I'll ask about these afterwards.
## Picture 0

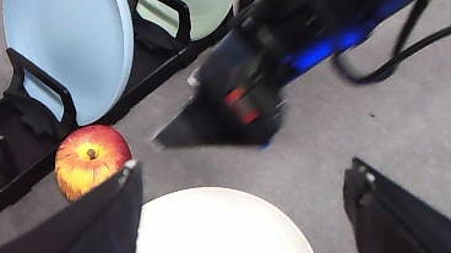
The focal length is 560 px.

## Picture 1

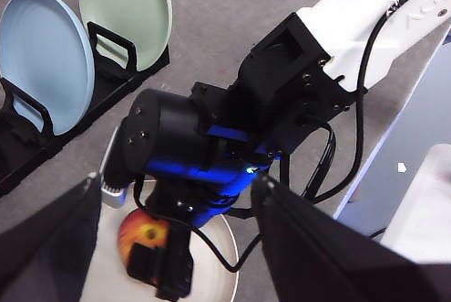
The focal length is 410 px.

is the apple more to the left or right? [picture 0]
left
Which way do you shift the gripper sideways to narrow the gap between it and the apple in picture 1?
left
